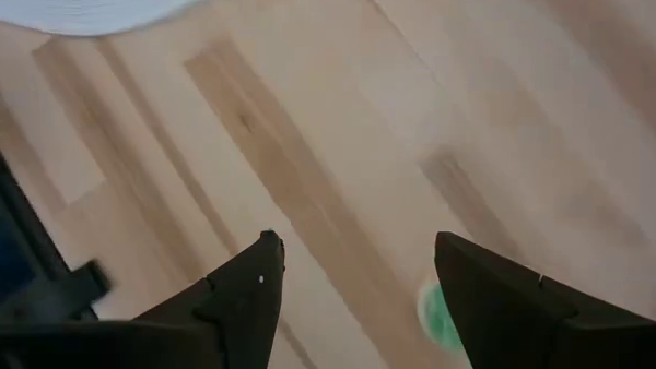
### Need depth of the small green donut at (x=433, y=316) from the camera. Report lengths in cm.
21 centimeters

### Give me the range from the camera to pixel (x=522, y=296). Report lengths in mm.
66 millimeters

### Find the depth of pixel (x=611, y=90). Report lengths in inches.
9 inches

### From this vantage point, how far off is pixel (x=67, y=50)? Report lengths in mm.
244 millimeters

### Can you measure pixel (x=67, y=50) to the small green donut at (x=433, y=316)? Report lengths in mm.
302 millimeters

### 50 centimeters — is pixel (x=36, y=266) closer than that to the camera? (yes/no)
Yes

